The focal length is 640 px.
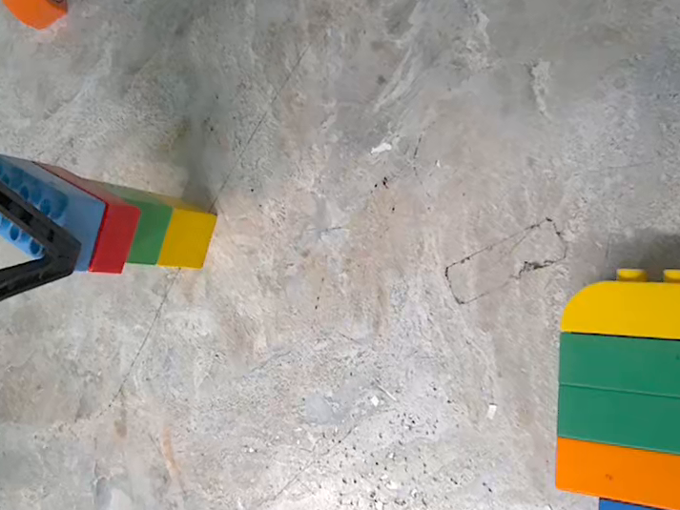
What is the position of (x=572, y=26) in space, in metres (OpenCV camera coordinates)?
(0.102, -0.094, 0.296)

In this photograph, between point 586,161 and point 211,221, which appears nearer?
point 586,161

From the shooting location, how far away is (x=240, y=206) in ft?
1.23

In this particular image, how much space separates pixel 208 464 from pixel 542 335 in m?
0.20

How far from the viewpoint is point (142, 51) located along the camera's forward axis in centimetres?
41.7

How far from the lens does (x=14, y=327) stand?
46.1 cm

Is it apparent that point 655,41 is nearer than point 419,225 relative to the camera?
Yes

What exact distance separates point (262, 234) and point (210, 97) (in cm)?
8.9

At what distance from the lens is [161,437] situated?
39.1cm

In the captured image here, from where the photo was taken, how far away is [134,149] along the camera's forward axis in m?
0.41

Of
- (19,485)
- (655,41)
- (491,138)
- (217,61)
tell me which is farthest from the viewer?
(19,485)

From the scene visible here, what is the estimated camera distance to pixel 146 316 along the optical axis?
0.40 m

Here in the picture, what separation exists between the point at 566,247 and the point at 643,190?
37 mm

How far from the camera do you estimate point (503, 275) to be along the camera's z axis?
0.30m

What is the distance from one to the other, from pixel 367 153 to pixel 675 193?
0.461 feet

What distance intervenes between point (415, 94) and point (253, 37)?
10.9 centimetres

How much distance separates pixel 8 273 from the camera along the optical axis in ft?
0.81

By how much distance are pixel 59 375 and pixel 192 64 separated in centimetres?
21.9

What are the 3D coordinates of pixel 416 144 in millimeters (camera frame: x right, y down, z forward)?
(37, -51, 326)

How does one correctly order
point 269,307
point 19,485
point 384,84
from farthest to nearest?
point 19,485, point 269,307, point 384,84

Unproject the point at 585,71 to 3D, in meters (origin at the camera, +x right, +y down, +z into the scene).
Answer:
(0.106, -0.074, 0.292)

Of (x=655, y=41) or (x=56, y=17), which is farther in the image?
(x=56, y=17)

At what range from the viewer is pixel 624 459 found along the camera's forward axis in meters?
0.25
